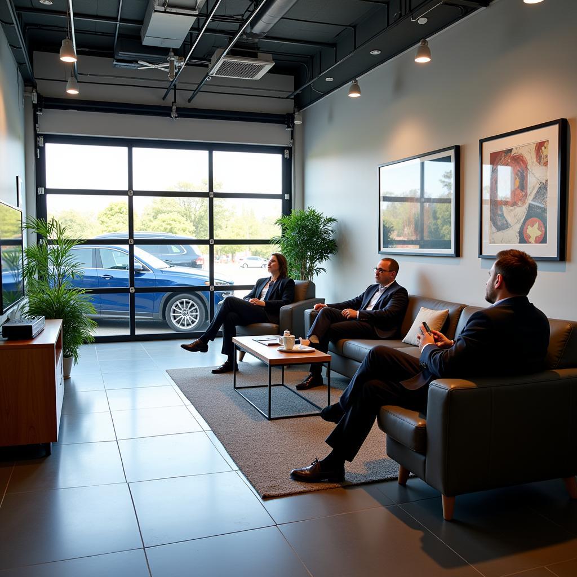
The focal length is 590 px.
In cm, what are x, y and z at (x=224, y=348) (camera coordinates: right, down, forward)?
(-64, 60, 591)

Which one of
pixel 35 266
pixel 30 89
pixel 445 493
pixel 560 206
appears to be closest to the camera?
pixel 445 493

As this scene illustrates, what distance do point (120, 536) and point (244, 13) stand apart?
444cm

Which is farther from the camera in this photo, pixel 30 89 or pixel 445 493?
pixel 30 89

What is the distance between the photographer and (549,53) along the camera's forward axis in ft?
12.9

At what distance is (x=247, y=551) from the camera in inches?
95.6

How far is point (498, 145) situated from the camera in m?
4.44

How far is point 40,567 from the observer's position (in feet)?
7.57

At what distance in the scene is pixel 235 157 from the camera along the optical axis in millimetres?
8109

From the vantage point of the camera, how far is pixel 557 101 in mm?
3902

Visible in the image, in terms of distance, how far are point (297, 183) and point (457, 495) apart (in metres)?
6.02

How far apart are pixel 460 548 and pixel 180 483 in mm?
1454

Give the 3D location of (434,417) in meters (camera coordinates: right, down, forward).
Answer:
(0.66, 0.58, 2.66)

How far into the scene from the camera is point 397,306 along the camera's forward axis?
5266 millimetres

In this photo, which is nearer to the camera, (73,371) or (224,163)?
(73,371)

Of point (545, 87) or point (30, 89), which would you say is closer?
point (545, 87)

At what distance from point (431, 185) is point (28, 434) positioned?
3771mm

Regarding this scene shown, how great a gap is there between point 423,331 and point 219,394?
2.29 meters

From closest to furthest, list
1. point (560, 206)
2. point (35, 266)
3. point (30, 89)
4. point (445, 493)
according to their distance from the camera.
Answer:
point (445, 493) → point (560, 206) → point (35, 266) → point (30, 89)

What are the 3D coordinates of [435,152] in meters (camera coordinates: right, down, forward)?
(1.29, -1.19, 5.17)

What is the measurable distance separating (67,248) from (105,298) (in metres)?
1.83

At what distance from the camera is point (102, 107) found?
726 cm

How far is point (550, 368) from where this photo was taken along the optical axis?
3.02 meters
